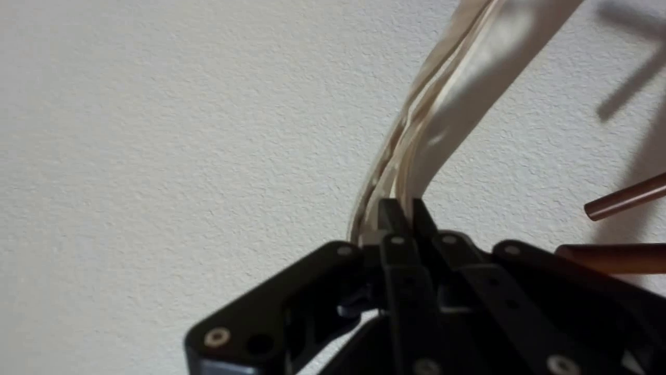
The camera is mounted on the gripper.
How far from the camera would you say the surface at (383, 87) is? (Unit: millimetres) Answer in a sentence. Measured from the camera, the surface at (383, 87) is 568 mm away.
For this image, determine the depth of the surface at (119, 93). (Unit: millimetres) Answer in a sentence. The z-distance from the camera to the surface at (119, 93) is 627 mm.
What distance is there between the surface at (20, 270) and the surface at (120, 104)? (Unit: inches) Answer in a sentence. The distance separating the surface at (20, 270) and the surface at (120, 104) is roughly 12.1 in.
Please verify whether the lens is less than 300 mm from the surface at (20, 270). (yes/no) no
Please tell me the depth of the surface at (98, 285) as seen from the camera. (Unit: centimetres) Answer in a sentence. The distance between the lens and the surface at (98, 285) is 58.4 cm.
